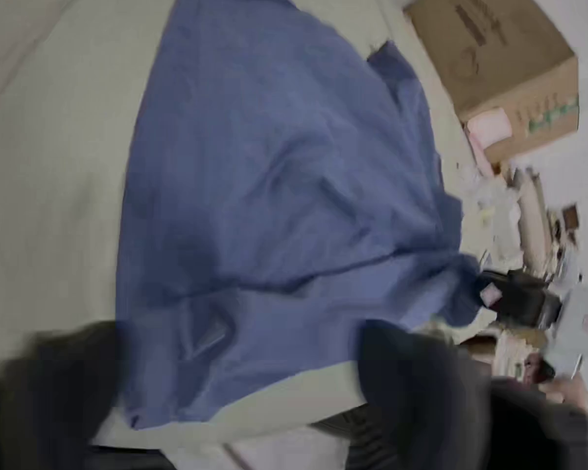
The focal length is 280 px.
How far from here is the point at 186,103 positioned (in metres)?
0.164

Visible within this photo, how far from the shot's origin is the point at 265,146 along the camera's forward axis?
201 millimetres

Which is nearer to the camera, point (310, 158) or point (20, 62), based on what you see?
point (20, 62)

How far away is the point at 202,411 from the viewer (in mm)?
139

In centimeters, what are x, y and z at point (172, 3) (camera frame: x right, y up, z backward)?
(-9.8, 20.4, -16.9)

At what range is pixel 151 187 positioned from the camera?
143 millimetres

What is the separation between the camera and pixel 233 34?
0.204 m

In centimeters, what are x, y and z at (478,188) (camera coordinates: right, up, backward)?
(47.0, 10.1, -61.0)

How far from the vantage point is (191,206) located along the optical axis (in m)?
0.157

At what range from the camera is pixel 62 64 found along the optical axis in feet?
0.360

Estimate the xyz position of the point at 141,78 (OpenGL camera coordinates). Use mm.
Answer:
(-99, 105, -146)

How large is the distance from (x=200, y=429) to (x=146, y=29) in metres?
0.289

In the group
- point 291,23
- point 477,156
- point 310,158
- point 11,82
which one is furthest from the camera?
point 477,156

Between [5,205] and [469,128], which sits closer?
[5,205]

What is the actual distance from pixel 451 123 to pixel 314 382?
2.404ft

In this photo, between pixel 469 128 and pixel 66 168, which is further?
pixel 469 128

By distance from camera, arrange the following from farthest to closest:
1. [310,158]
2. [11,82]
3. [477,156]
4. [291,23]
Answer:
[477,156] → [291,23] → [310,158] → [11,82]

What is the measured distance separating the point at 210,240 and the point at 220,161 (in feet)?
0.175

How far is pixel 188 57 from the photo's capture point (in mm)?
171

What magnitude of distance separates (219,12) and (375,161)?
0.725 feet

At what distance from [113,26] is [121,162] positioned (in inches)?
4.61

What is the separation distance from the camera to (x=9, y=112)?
0.287 feet

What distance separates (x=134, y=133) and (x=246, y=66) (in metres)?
0.119
